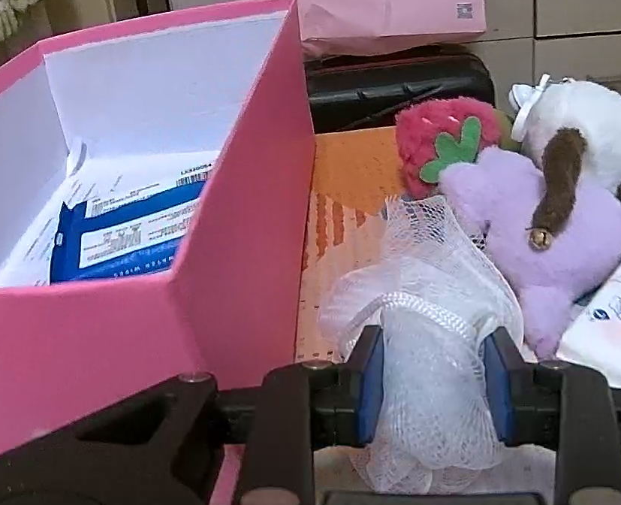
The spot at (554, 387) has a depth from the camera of 4 in.
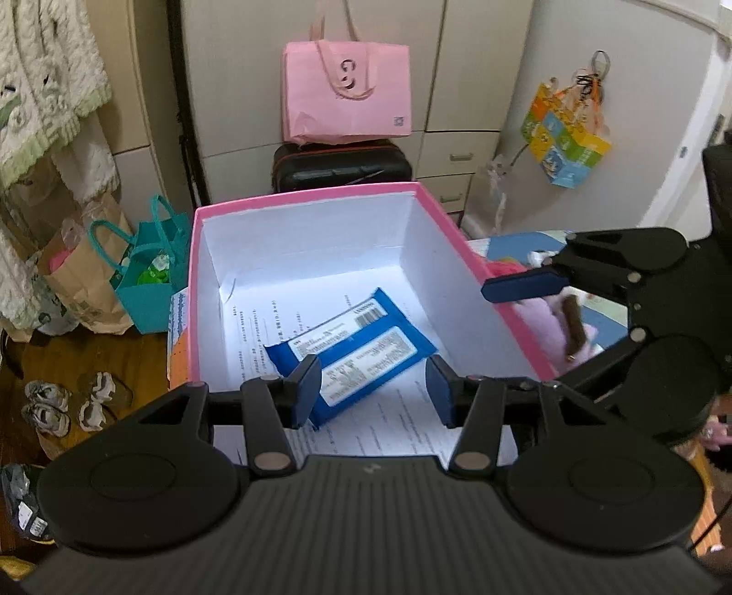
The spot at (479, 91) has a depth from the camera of 39 in.
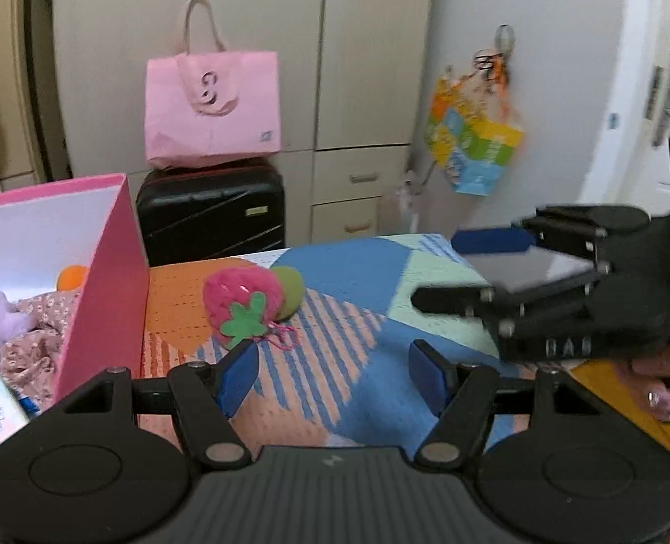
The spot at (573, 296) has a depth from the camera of 6 in.
